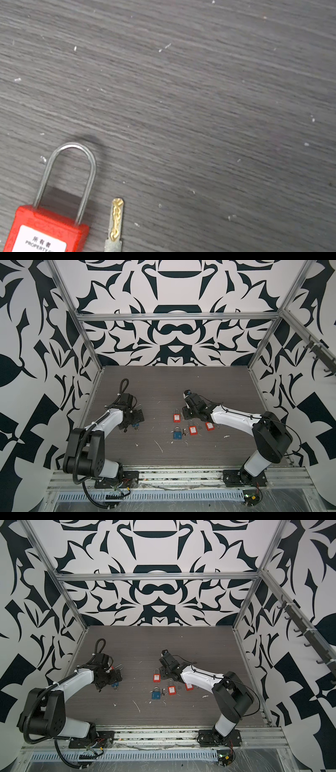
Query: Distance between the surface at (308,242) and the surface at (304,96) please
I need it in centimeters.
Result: 7.9 cm.
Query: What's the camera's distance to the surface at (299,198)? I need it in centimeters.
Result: 16.8 cm.
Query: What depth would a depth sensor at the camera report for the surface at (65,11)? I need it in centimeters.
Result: 18.6 cm.
